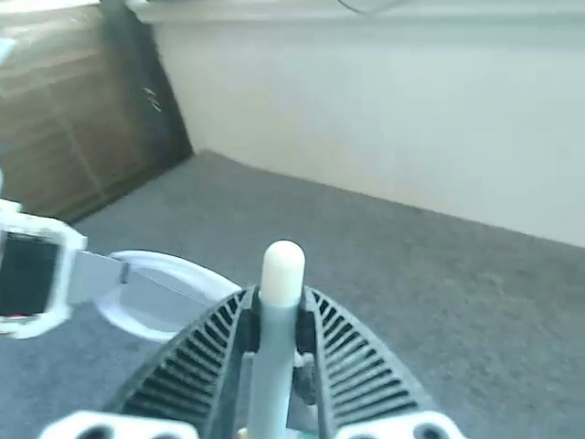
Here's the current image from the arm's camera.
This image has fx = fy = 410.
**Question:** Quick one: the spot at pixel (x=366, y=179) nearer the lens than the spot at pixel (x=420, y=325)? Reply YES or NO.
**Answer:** NO.

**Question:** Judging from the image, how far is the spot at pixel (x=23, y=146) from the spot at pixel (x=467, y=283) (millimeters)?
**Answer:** 639 millimetres.

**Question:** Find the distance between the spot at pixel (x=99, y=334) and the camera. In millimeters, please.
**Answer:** 453 millimetres.

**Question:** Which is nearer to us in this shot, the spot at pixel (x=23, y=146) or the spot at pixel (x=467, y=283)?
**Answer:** The spot at pixel (x=467, y=283).

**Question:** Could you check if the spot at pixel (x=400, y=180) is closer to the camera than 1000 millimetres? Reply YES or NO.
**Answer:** YES.

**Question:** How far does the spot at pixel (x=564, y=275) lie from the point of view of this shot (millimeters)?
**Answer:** 430 millimetres.

